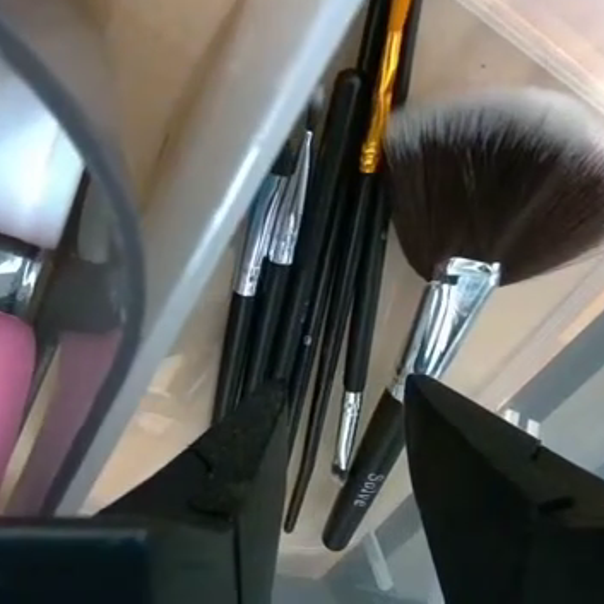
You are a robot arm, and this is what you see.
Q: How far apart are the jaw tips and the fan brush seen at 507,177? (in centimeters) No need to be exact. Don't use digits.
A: Six centimetres
